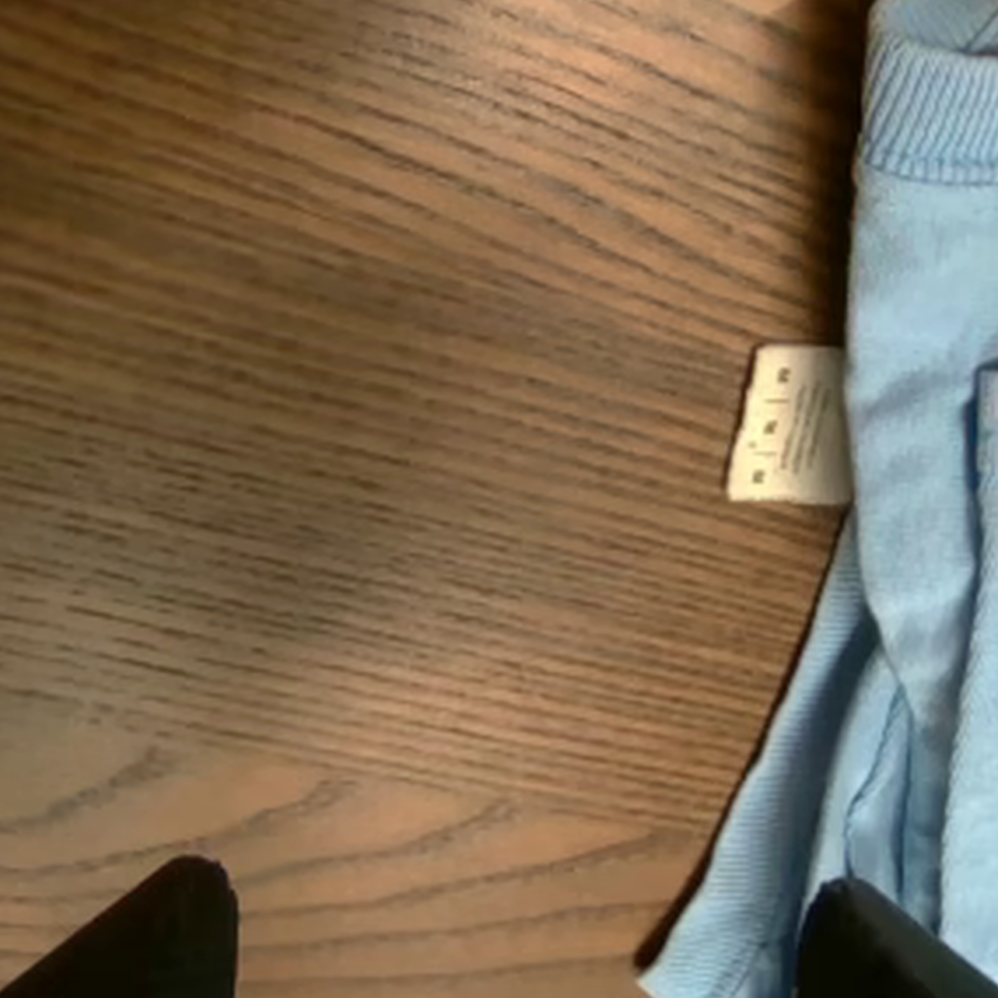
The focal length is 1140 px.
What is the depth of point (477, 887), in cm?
21.7
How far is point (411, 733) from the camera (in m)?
0.199
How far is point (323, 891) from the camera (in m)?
0.212
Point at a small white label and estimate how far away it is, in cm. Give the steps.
Location: (789, 449)
Endpoints: (789, 344), (789, 502)
Span in the image = 502 - 344 = 158 px
Physical span ≈ 2.7 cm
Depth = focal length × physical span / span in the image = 1140 × 2.7 / 158 = 19.5 cm
